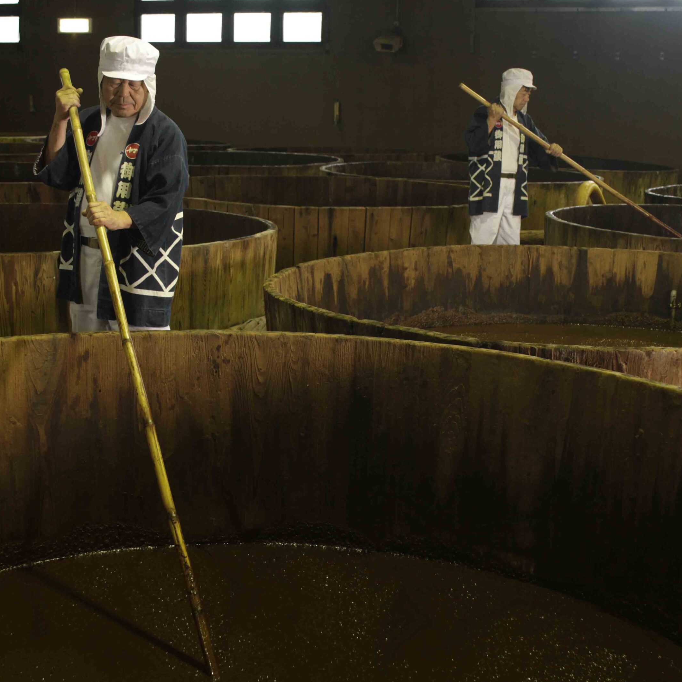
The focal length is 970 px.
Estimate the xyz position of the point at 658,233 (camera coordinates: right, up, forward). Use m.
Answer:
(1.93, 0.65, 5.95)

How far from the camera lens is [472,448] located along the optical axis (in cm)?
246

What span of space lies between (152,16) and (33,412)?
42.7 ft

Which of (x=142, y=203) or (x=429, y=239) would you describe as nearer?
(x=142, y=203)

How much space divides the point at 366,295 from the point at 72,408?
1925 millimetres

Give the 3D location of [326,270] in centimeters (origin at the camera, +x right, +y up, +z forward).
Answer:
(-6, 28, 390)

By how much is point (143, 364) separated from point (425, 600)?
930 mm

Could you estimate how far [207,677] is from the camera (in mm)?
2016

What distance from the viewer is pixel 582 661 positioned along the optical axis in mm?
2123

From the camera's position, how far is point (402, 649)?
214cm

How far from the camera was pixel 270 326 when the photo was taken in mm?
3236

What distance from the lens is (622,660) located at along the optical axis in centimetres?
213

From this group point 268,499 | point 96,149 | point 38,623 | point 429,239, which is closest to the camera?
point 38,623

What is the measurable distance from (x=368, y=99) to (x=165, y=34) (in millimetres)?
3395

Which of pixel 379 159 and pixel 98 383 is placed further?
pixel 379 159

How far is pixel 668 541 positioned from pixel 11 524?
1597mm

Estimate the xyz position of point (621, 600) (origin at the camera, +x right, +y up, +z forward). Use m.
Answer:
(0.66, -0.61, 2.28)

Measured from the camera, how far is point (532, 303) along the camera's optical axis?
4.68 metres

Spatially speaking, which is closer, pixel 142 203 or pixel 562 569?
pixel 562 569

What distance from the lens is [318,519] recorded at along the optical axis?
102 inches

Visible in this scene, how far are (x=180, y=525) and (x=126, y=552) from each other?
0.72 feet

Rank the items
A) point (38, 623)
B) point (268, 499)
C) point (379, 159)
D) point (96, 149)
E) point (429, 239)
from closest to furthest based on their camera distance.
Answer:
point (38, 623)
point (268, 499)
point (96, 149)
point (429, 239)
point (379, 159)

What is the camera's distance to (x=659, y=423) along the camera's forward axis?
7.19ft
